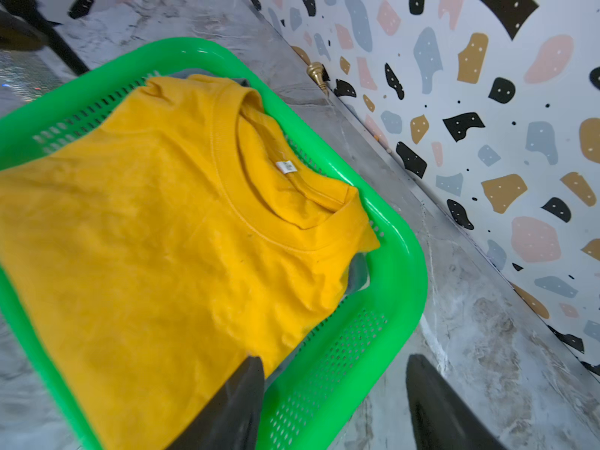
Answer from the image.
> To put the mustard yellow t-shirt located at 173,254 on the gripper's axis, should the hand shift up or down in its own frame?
down
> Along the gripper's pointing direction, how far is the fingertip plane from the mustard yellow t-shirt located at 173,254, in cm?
~11.2 centimetres
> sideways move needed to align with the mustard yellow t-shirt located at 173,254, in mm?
137 millimetres to the left
